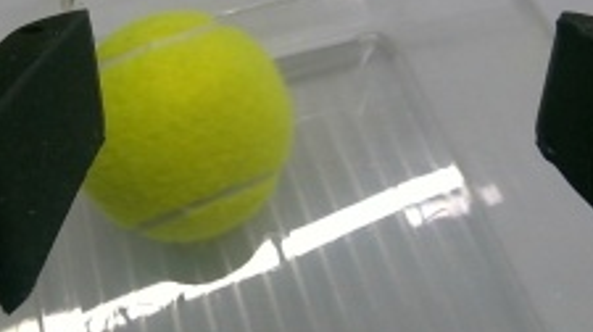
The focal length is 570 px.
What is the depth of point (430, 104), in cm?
22.5
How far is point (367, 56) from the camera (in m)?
0.234
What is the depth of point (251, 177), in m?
0.159
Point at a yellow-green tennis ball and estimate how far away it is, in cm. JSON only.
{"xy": [188, 125], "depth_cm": 14.5}
